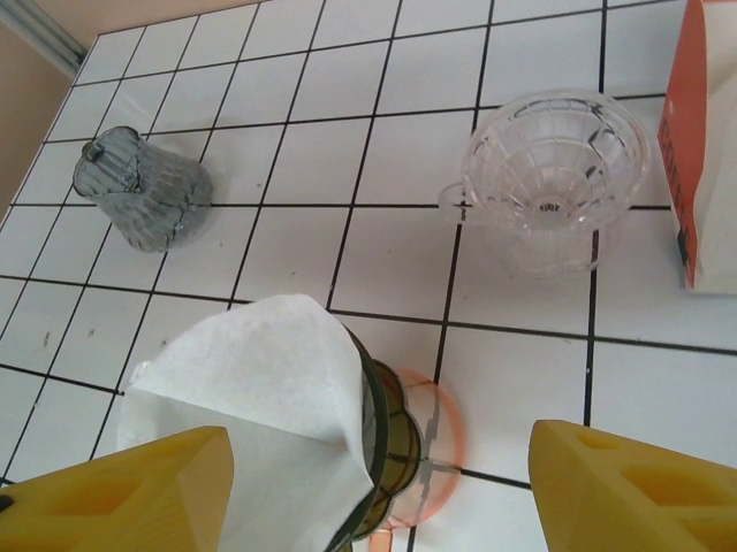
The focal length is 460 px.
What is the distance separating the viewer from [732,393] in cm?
26.6

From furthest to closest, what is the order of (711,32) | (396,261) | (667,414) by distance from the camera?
1. (396,261)
2. (667,414)
3. (711,32)

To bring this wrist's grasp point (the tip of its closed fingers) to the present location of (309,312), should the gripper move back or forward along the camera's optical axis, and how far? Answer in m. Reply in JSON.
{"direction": "forward", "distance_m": 0.088}

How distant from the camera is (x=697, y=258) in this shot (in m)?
0.268

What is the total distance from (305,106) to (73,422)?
1.278ft

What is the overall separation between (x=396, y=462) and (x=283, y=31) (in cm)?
51.4

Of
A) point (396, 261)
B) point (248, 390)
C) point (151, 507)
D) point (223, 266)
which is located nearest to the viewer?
point (151, 507)

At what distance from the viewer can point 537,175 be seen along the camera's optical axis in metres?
0.327

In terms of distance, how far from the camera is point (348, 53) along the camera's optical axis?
0.489 meters

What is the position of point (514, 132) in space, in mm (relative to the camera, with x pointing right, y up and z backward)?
(97, 98, -300)

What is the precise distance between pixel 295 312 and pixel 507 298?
0.657 feet

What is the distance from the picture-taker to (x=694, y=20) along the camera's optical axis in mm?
236

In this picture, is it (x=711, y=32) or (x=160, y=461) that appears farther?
(x=711, y=32)

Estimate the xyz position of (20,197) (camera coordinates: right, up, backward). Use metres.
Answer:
(-0.467, 0.112, -0.604)

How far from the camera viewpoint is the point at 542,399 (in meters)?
0.300

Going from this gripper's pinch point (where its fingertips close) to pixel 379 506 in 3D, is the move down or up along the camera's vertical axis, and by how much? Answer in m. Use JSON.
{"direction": "down", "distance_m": 0.077}

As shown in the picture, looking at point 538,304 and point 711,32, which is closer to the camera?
point 711,32

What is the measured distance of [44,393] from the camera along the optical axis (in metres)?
0.456

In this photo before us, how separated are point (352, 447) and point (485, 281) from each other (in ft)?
0.683

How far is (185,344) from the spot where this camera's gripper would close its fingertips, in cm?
12.2

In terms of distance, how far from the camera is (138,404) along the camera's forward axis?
7.45 inches

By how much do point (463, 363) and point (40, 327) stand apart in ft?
1.508

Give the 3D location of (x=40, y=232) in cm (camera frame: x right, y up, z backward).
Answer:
(-40.6, 6.0, -55.9)

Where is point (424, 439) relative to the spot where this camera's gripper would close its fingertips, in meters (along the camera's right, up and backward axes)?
(0.037, -0.076, -0.222)

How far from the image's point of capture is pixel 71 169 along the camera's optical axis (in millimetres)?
587

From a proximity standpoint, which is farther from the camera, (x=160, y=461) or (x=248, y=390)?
(x=248, y=390)

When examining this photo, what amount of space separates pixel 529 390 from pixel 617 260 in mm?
111
